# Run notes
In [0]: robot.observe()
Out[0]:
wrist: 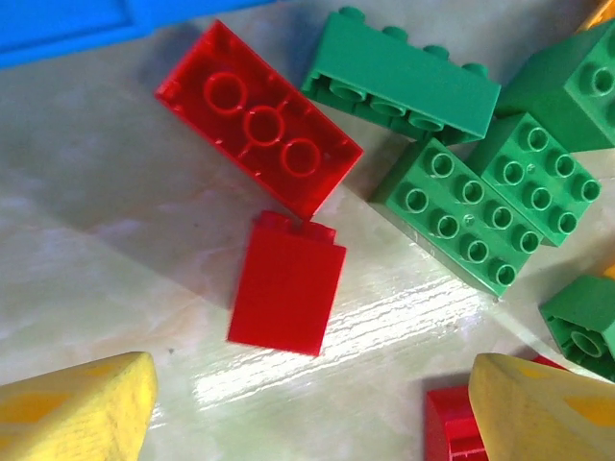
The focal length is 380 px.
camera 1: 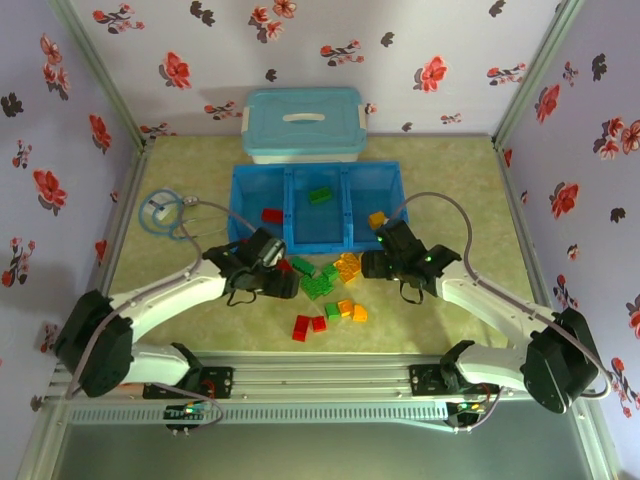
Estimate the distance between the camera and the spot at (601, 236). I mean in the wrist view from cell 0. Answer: 7.0 in
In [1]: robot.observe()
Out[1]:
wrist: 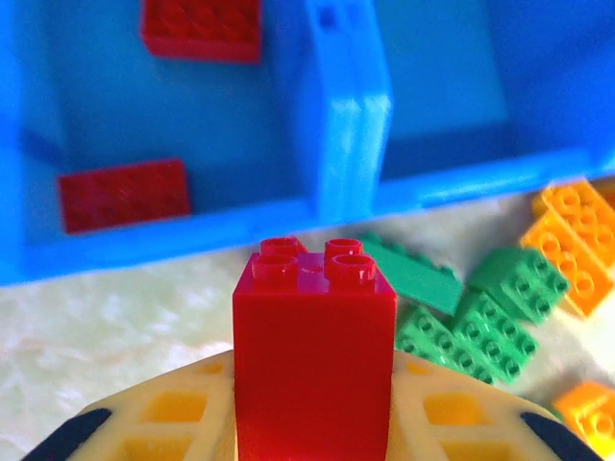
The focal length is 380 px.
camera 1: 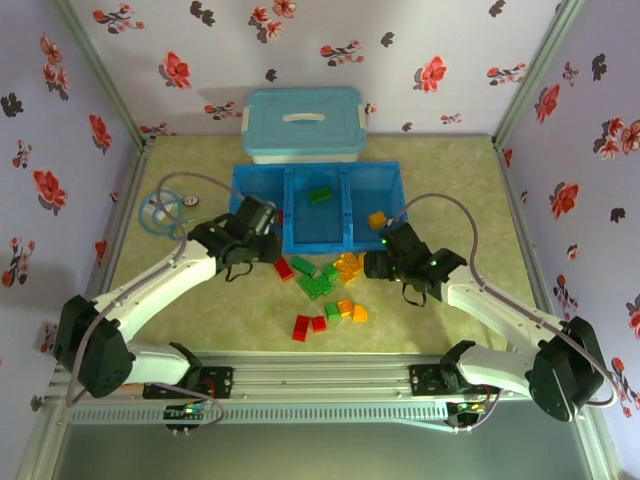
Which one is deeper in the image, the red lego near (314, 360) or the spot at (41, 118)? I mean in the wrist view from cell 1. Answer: The spot at (41, 118)
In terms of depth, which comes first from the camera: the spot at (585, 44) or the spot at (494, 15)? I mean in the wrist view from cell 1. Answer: The spot at (585, 44)
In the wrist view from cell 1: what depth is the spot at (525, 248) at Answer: 8.5 in
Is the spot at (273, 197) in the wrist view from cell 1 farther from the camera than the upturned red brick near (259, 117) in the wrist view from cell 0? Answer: Yes
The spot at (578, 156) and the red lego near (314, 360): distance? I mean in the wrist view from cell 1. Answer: 7.9 in
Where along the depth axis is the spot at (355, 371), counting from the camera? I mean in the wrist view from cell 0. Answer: 6.4 in
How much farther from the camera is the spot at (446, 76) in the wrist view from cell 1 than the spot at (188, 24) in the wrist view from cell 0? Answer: 4.5 in
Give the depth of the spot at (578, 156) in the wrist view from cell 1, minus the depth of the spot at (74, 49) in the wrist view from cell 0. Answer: 3.3 in
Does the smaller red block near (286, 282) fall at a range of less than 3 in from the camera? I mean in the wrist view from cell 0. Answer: No
